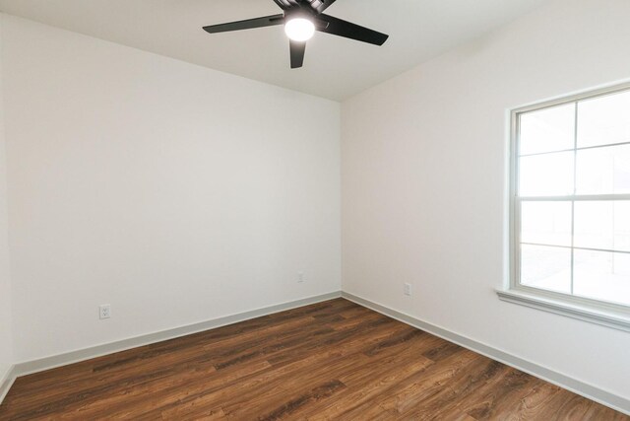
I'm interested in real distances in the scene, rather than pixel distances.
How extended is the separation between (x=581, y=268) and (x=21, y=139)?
425 centimetres

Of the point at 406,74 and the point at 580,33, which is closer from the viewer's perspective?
the point at 580,33

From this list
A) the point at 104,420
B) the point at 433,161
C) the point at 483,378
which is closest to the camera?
the point at 104,420

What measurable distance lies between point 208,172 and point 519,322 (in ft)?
10.2

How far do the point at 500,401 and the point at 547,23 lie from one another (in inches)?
104

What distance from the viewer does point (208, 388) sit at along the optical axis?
209 centimetres

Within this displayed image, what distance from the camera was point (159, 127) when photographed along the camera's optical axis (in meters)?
2.78

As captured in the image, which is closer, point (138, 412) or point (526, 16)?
point (138, 412)

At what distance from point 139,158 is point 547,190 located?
11.3 feet

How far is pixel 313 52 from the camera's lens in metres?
2.73

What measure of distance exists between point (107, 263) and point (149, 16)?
2.04m

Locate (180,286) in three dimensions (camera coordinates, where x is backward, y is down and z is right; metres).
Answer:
(-2.91, 0.76, -1.34)

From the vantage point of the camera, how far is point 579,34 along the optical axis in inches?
76.9

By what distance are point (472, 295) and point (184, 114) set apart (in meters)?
3.22

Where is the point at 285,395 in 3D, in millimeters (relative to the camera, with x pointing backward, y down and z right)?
(-2016, 1280, -201)

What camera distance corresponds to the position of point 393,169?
3326 mm

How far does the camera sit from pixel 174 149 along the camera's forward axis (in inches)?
112

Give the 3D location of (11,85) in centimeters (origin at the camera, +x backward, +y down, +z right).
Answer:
(-219, -94, -228)

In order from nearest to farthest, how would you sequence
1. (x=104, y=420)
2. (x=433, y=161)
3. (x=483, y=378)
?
(x=104, y=420) → (x=483, y=378) → (x=433, y=161)

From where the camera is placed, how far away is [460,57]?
2.64 m

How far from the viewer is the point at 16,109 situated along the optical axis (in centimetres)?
221

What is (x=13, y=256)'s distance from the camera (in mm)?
2213

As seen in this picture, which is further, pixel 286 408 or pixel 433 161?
pixel 433 161
